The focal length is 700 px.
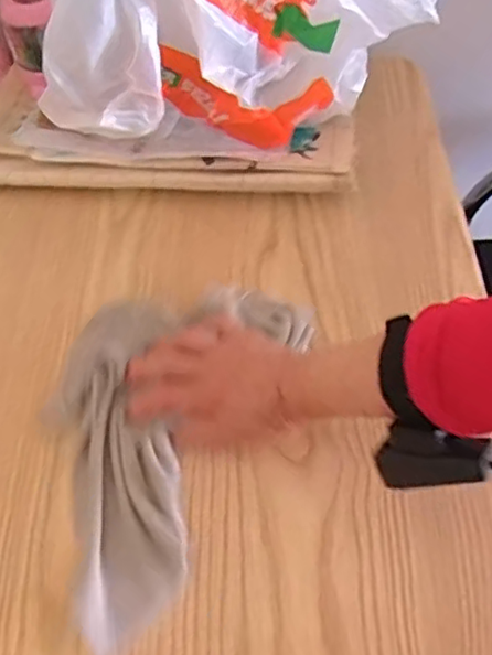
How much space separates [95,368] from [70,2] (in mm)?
313

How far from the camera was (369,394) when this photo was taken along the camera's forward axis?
18.78 inches

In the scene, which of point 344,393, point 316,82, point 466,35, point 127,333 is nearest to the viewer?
point 344,393

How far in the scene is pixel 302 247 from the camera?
667 millimetres

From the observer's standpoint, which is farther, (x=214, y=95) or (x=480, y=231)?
(x=480, y=231)

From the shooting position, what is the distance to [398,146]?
75.2 centimetres

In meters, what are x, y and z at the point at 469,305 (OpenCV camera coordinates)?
(0.128, -0.013, 0.413)

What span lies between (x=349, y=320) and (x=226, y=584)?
0.244 m

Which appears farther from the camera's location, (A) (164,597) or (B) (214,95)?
(B) (214,95)

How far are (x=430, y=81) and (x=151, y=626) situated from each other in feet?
2.747

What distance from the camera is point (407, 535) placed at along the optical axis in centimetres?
51.1

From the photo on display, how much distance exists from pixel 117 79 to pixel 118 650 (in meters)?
0.462

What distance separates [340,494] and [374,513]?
27 mm

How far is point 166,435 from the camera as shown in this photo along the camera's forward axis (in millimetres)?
535

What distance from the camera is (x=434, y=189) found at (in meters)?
0.712

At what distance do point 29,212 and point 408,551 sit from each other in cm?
46.3

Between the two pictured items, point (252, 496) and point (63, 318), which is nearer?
point (252, 496)

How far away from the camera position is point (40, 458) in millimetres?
545

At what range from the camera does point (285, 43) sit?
655 millimetres

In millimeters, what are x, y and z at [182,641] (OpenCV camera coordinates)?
(-42, 203, 474)

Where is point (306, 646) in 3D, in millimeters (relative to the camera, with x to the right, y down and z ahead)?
(38, 205, 477)

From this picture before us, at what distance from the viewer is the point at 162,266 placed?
25.49 inches

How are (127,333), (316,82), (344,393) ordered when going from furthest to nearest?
(316,82), (127,333), (344,393)
